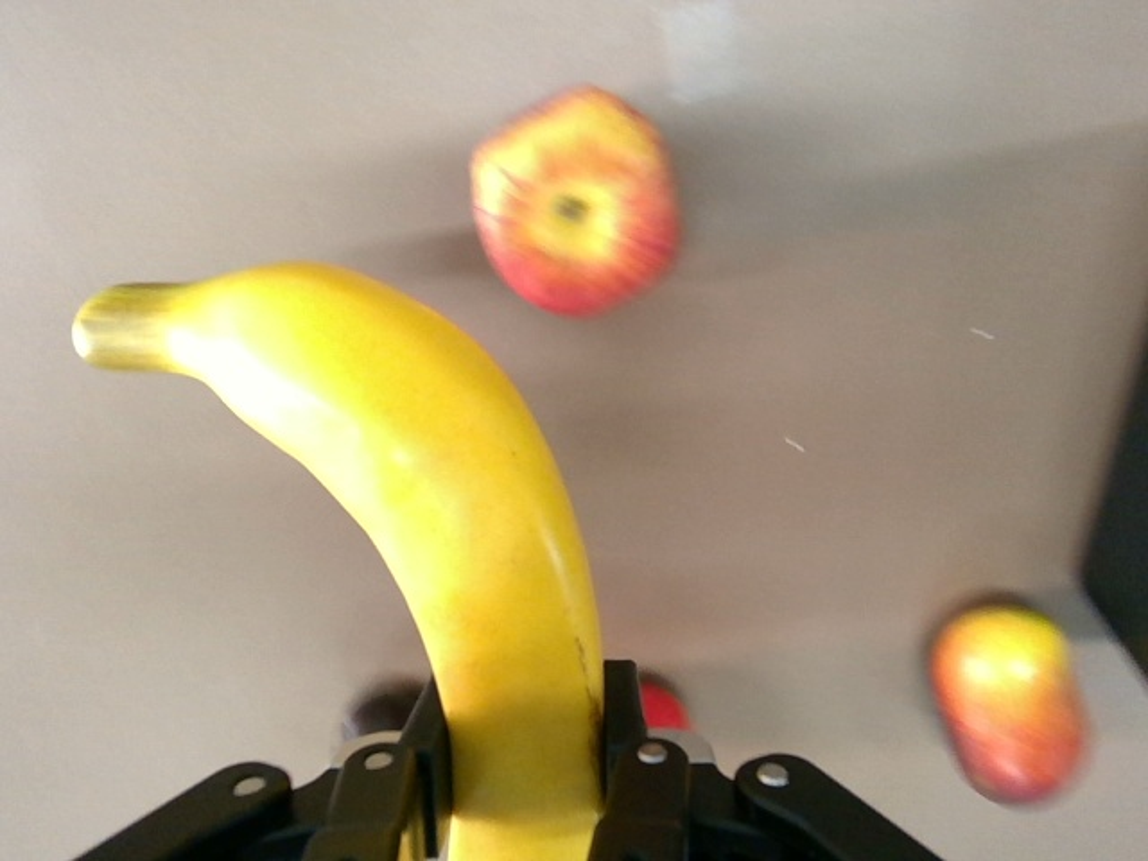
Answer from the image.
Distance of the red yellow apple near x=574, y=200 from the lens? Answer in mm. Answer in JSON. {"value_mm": 219}
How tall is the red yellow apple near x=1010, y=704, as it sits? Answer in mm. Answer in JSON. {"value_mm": 55}
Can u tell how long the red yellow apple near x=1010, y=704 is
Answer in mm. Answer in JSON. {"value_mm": 101}
